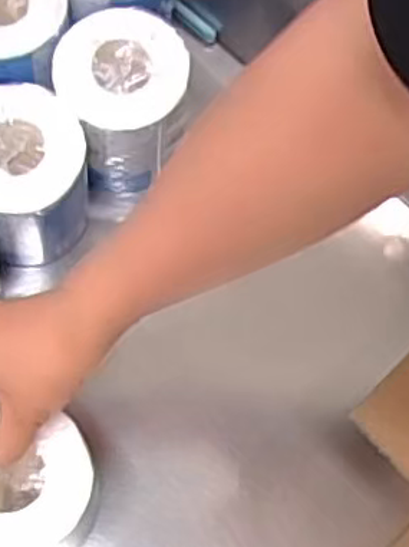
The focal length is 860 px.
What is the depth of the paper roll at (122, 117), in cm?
65.5
